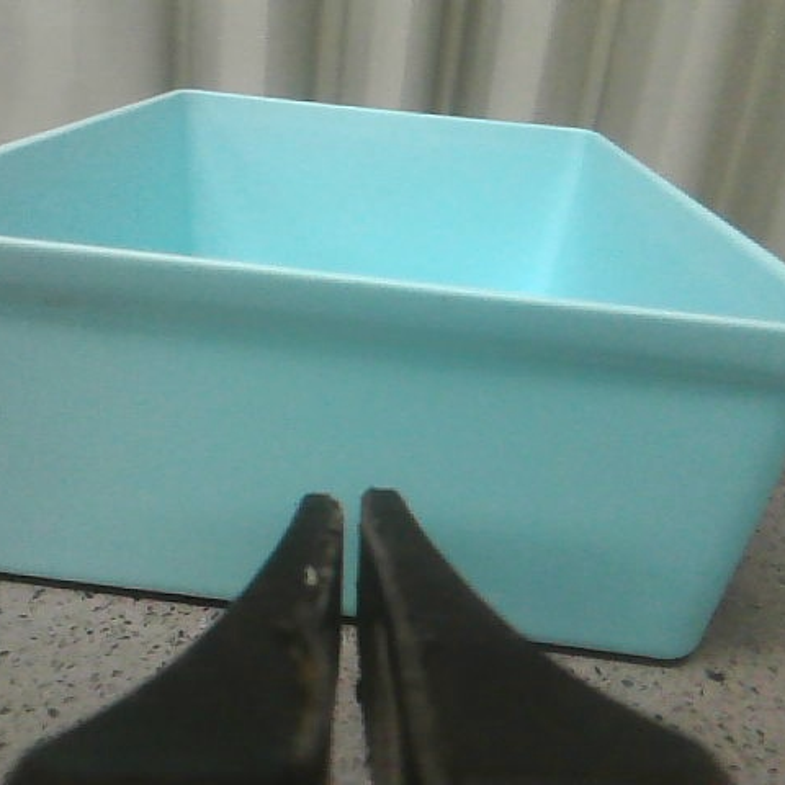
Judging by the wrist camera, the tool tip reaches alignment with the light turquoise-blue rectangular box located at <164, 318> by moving up.
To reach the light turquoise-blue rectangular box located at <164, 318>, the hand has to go left.
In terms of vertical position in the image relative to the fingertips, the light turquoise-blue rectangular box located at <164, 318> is further up.
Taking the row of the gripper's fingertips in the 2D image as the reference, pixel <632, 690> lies below it.
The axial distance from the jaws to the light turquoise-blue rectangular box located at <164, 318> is 0.08 meters.
